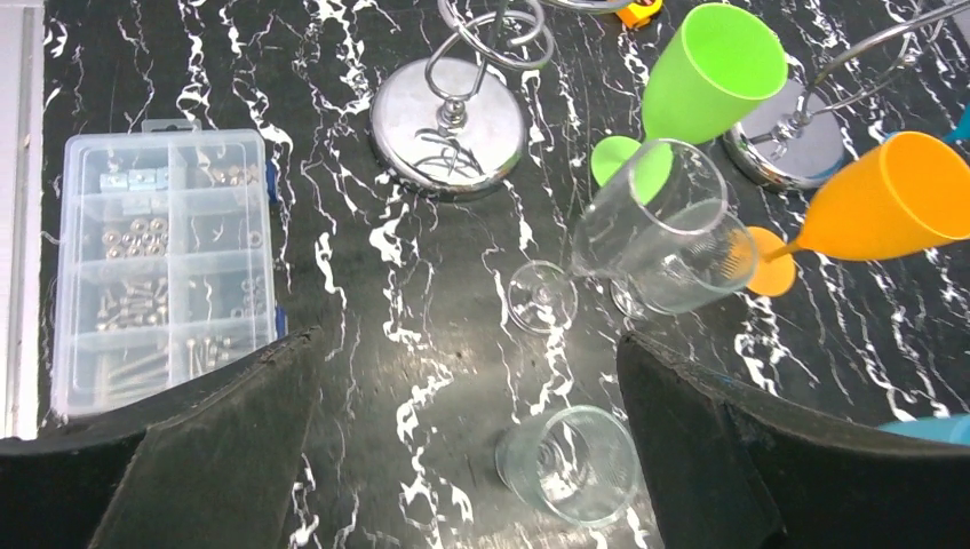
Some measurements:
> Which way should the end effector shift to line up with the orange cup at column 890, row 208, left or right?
right
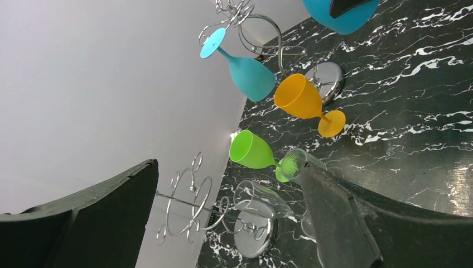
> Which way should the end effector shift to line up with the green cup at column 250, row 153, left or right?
right
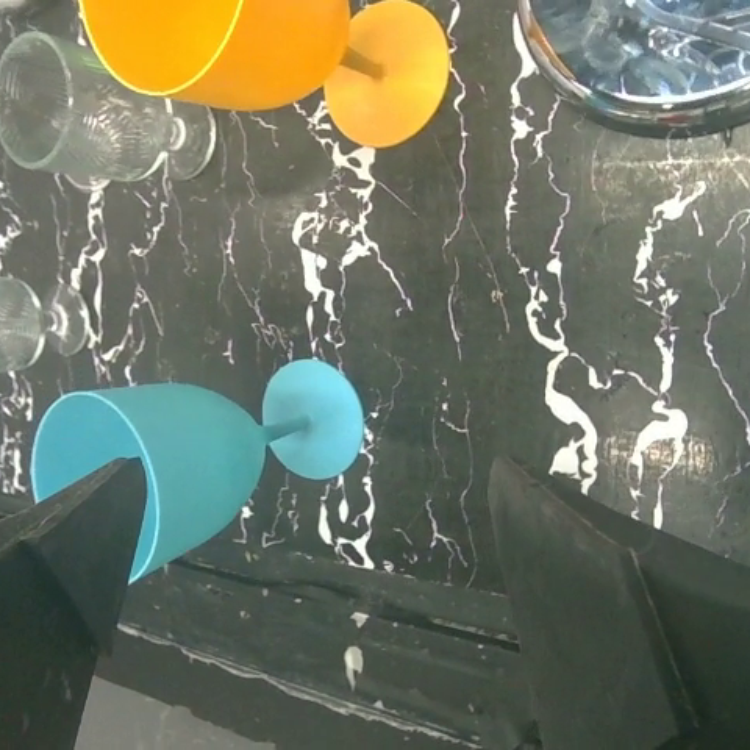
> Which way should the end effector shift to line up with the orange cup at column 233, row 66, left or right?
left
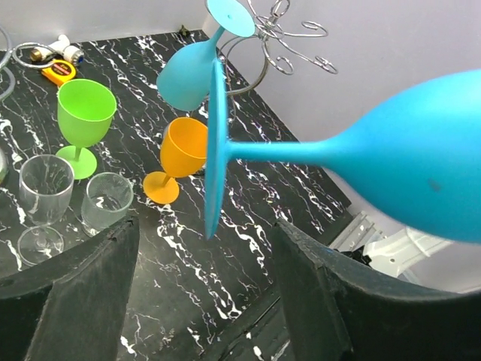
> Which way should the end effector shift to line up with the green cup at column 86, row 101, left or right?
left
